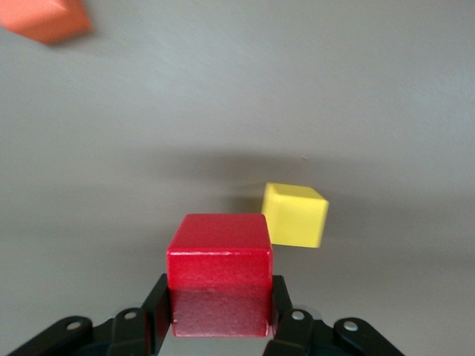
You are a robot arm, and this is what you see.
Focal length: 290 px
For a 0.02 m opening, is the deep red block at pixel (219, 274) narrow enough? nope
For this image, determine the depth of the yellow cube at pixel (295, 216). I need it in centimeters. I'd say 26.8 cm.
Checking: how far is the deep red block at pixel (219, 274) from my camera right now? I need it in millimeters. About 135 mm from the camera.
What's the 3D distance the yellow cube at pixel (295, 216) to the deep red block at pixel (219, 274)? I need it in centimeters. The distance is about 14.7 cm.
